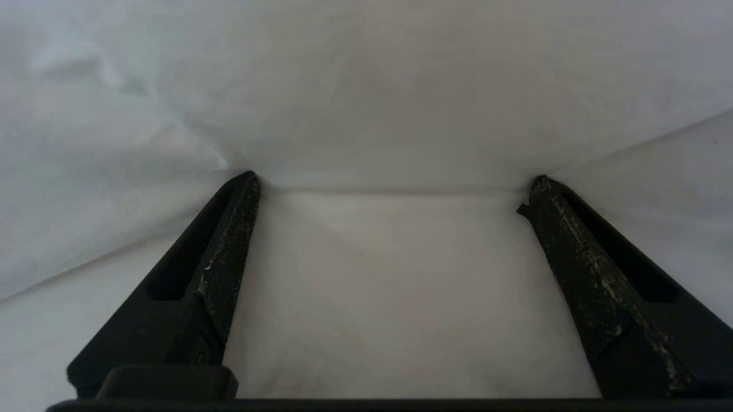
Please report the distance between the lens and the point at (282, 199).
11.8cm
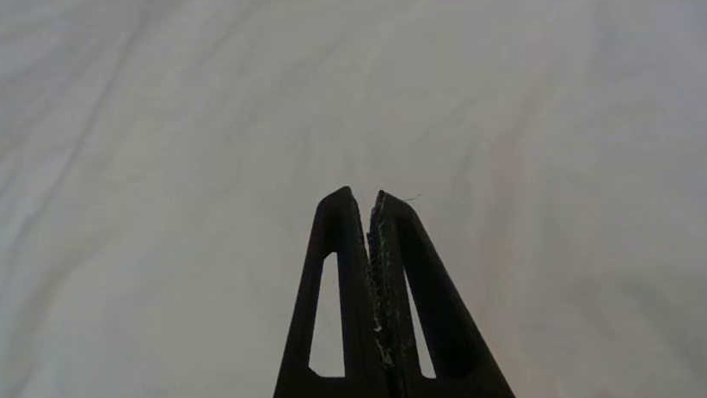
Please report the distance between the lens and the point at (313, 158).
31.7cm
